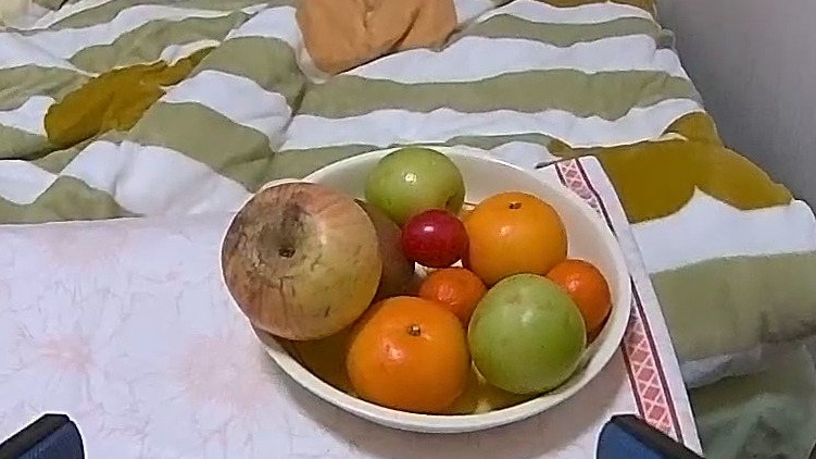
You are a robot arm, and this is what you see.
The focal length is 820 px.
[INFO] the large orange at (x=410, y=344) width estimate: 5.5 cm
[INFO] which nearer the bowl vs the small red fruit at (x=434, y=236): the bowl
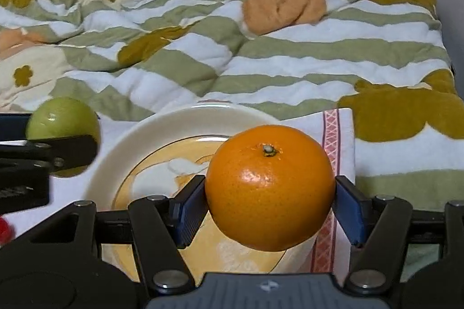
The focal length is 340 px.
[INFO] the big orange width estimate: 4.8 cm
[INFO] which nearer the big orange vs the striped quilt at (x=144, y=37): the big orange
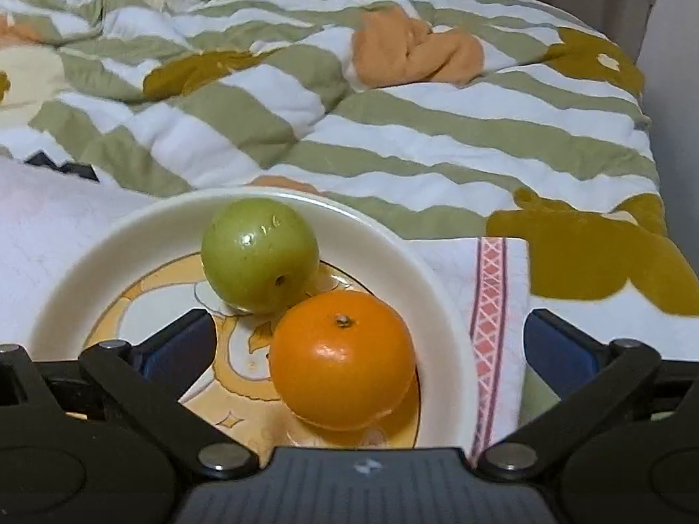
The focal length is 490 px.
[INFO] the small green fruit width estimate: 5.3 cm
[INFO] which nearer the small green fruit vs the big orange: the big orange
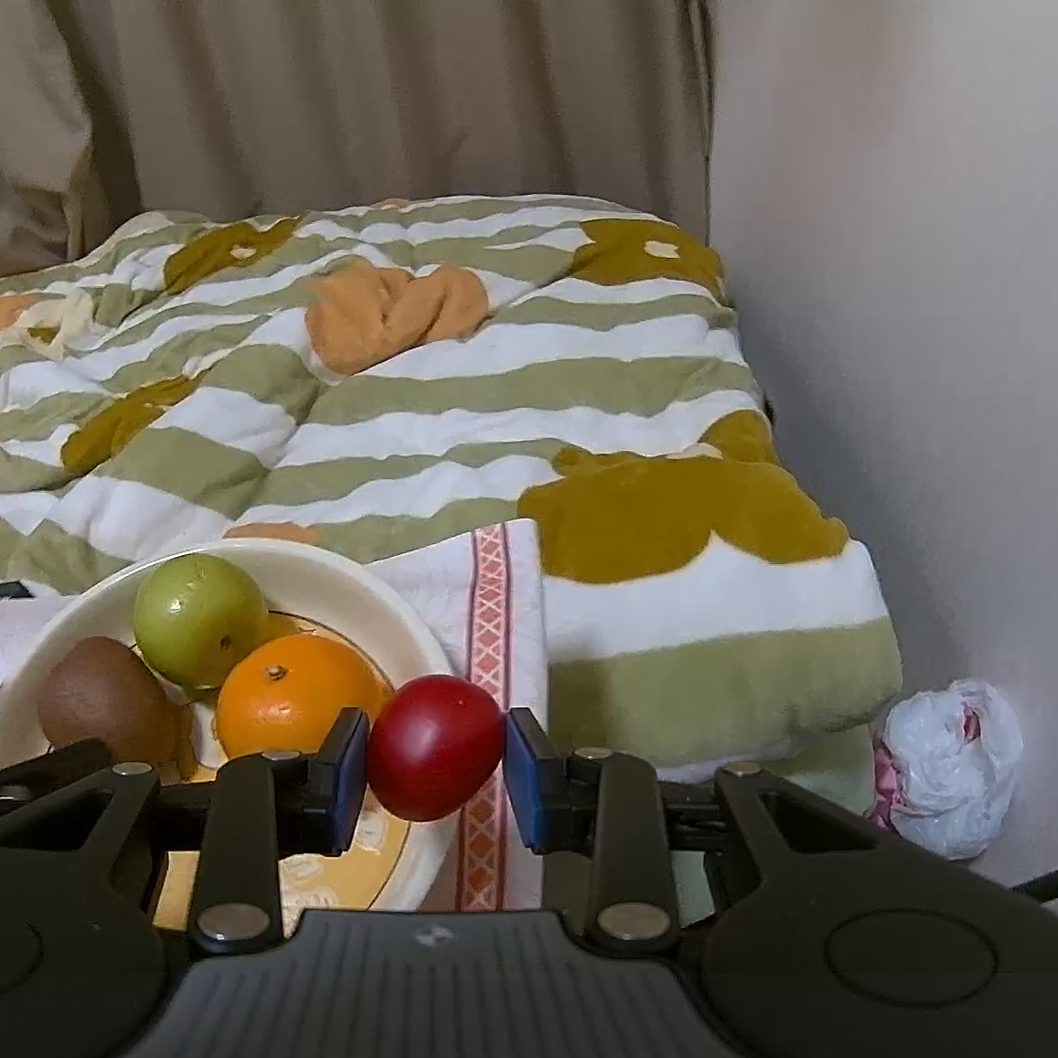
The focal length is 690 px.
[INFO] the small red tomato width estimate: 2.5 cm
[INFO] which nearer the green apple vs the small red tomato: the small red tomato
